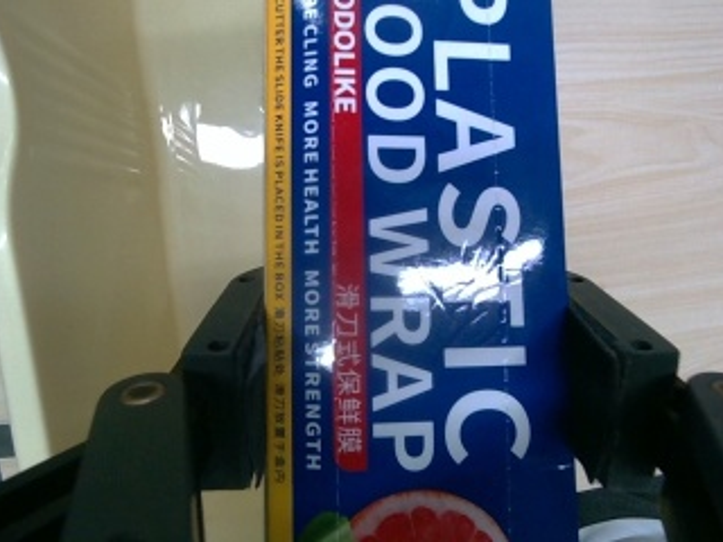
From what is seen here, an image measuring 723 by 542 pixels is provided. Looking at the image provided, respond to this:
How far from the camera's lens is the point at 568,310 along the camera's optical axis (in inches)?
3.45

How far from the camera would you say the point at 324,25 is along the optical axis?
0.090 meters

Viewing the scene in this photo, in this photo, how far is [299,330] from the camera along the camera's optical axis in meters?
0.084

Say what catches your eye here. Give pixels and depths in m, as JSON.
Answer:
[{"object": "blue box", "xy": [430, 272], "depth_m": 0.086}]

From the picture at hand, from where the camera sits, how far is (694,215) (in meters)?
0.350

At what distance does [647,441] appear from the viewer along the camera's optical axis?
0.075 metres

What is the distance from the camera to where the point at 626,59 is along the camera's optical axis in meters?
0.328

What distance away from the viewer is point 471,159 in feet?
0.293

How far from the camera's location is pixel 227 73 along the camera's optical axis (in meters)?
0.292

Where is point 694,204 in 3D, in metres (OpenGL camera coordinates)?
(0.237, 0.048, -0.349)

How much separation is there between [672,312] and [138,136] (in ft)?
1.230

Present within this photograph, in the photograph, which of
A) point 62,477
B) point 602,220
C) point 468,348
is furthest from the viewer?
point 602,220

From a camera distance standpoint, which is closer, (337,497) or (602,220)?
(337,497)

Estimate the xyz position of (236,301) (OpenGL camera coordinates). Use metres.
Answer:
(-0.022, -0.005, -0.087)

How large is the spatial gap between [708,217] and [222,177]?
33.9 centimetres

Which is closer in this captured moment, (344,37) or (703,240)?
(344,37)

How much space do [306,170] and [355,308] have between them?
2.6 centimetres

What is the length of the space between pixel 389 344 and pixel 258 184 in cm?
23.7
